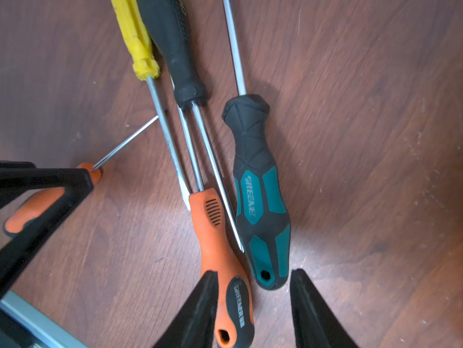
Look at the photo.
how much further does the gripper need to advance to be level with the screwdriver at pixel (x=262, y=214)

2.4 centimeters

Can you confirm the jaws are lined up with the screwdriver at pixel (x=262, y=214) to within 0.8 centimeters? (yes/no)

no

